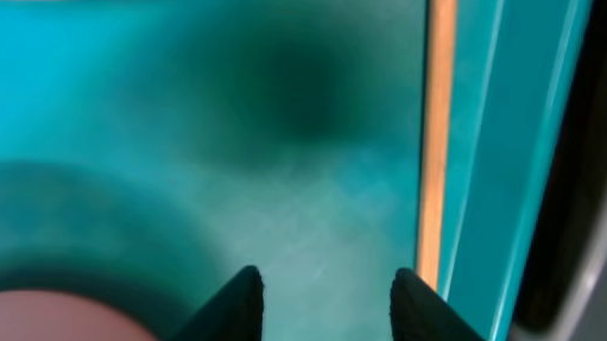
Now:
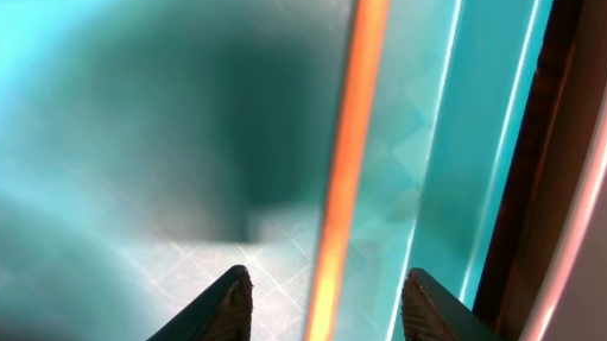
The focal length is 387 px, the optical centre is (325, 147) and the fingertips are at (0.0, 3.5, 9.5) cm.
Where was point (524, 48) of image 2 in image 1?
[564, 40]
